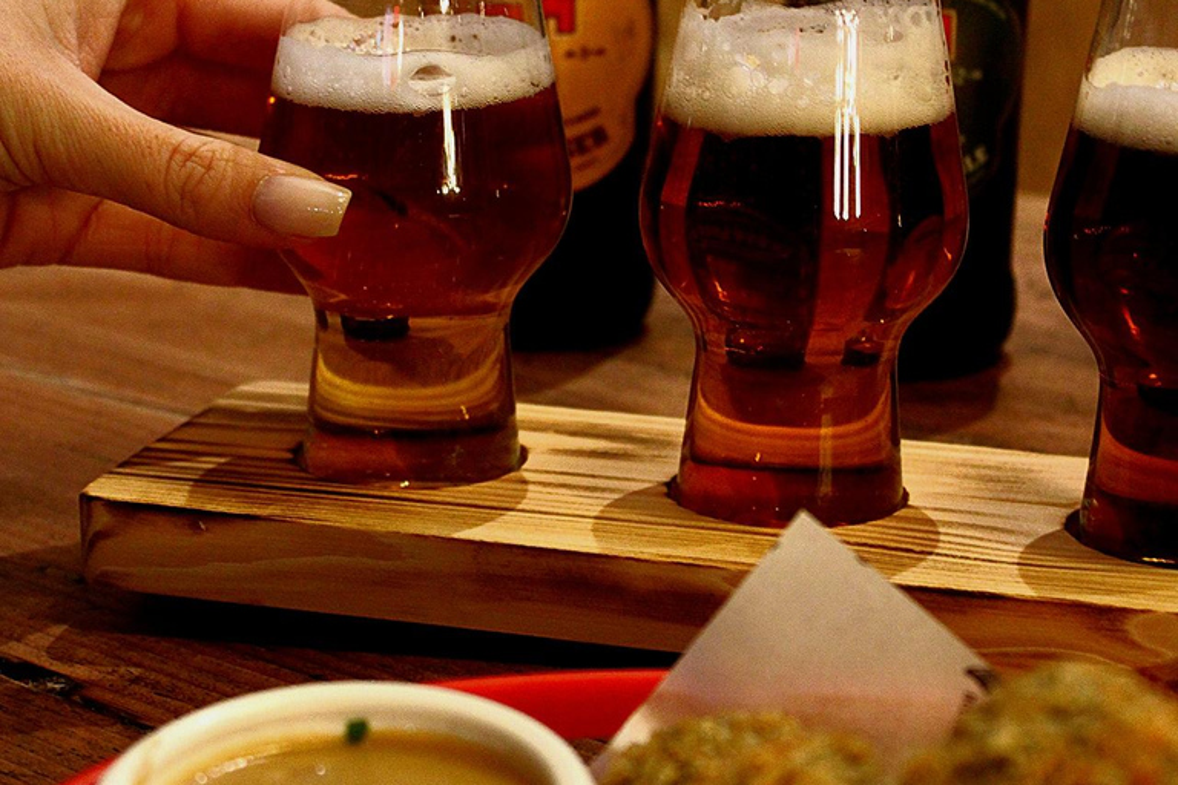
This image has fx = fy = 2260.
Query: I'm curious how long the amber beer at (419, 235) is.
1) 22 centimeters 2) 12 centimeters 3) 42 centimeters 4) 6 centimeters
Result: 2
Query: Tell me the distance from the viewpoint to the amber beer at (419, 235).
1) 56 centimeters 2) 181 centimeters 3) 100 centimeters
Result: 1
Query: Before I do anything, I need to know how wide the amber beer at (419, 235) is.
1) 4 centimeters 2) 7 centimeters
Result: 2
